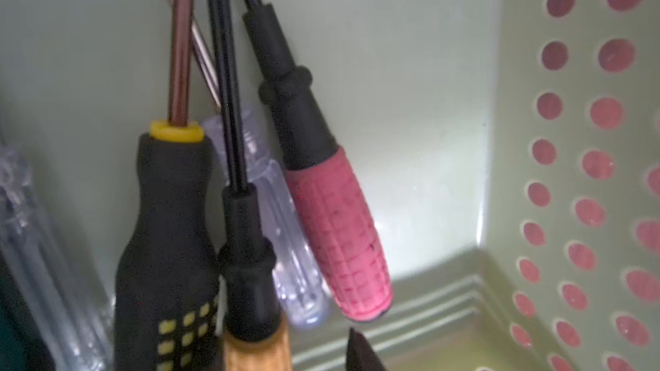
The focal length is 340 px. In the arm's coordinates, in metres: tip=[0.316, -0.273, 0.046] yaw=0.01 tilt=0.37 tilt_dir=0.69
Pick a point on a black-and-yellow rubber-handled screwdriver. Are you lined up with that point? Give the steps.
Black-and-yellow rubber-handled screwdriver: pixel (165, 309)
Where the gripper would land: (288, 335)
Offset right in the picture ≈ -0.032 m
Offset up in the picture ≈ 0.015 m
Picture right, in the arm's axes = (cos(yaw), sin(yaw)) = (cos(0.01), sin(0.01)) = (1.000, 0.010)
Picture up, in the arm's axes = (-sin(yaw), cos(yaw)) = (-0.010, 1.000)
Move = offset right × picture right + offset up × picture up = -0.032 × (1.000, 0.010) + 0.015 × (-0.010, 1.000) = (-0.032, 0.015) m
New position = tip + move = (0.316, -0.273) + (-0.032, 0.015) = (0.284, -0.258) m
Length of the move = √((-0.032)² + 0.015²) = 0.035 m
Lined up (within 0.02 m)? 0.035 ≥ 0.02, so no
